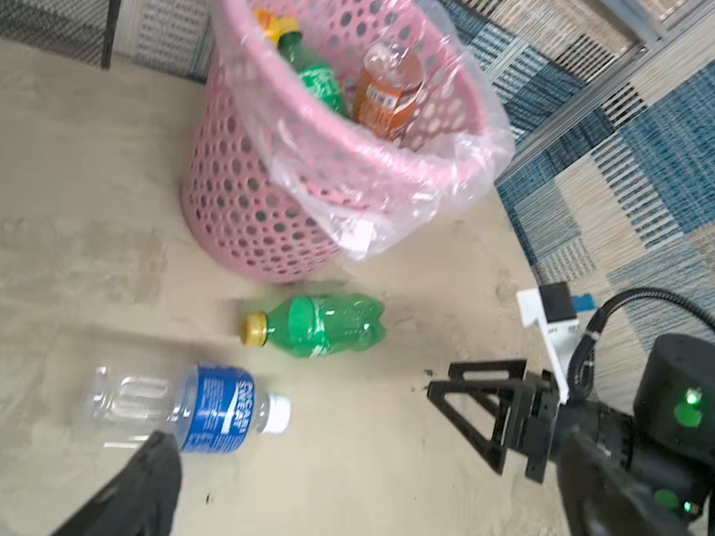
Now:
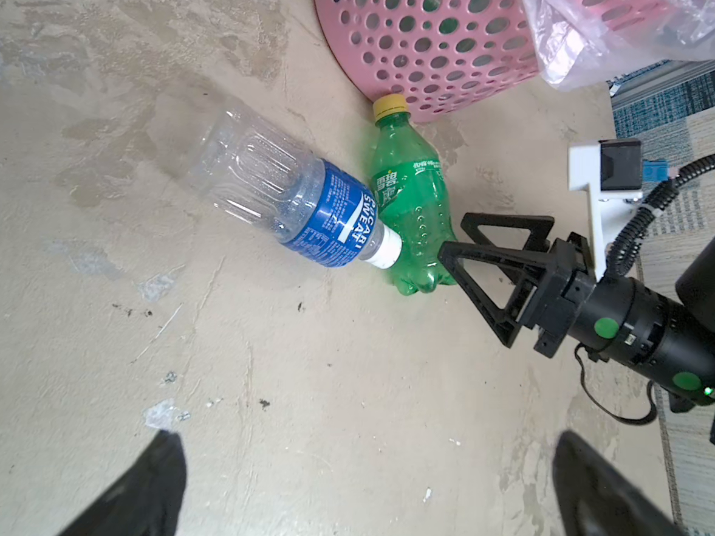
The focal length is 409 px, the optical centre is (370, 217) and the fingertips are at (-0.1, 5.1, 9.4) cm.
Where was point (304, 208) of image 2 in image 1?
[184, 419]
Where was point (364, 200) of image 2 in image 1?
[239, 388]
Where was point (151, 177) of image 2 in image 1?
[47, 433]
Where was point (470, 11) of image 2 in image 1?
[288, 218]
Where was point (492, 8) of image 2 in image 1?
[301, 214]
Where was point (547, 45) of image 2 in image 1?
[342, 238]
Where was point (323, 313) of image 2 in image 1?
[232, 496]
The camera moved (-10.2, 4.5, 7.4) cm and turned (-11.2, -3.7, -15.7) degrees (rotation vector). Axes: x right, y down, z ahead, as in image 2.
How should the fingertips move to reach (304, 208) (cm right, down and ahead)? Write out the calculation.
Match in image 1: (184, 419)
Lens distortion: small
Corrected for the turn = (184, 419) rotated by (11.2, 3.7, 15.7) degrees = (192, 276)
Parallax in x = 192 - 304 = -112 px
Pixels from centre = 192 - 370 = -178 px
Depth = (focal length · move right - pixels from centre · move ahead) / parallax = (409 · (-10.2) - (-178) · 7.4) / (-112) = (-4171.8 - (-1317.2)) / (-112) = -2854.6 / (-112) = 25.5 cm
Right of the camera = (x - centre x) · depth / focal length = (304 - 370) · 25.5 / 409 = -4.1 cm
Down from the camera = (y - centre y) · depth / focal length = (208 - 217) · 25.5 / 409 = -0.6 cm
Offset = (right, down, depth) - fingertips = (-4.1, -0.6, 25.5) - (-0.1, 5.1, 9.4) = (-4.0, -5.7, 16.1) cm
Between the fingers? no
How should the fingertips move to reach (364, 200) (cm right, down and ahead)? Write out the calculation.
Match in image 1: (239, 388)
Lens distortion: small
Corrected for the turn = (239, 388) rotated by (11.2, 3.7, 15.7) degrees = (245, 264)
Parallax in x = 245 - 364 = -119 px
Pixels from centre = 245 - 370 = -125 px
Depth = (focal length · move right - pixels from centre · move ahead) / parallax = (409 · (-10.2) - (-125) · 7.4) / (-119) = (-4171.8 - (-925)) / (-119) = -3246.8 / (-119) = 27.3 cm
Right of the camera ≈ -0.3 cm
Down from the camera ≈ -1.0 cm
Offset = (right, down, depth) - fingertips = (-0.3, -1.0, 27.3) - (-0.1, 5.1, 9.4) = (-0.2, -6.1, 17.9) cm
Between the fingers? no
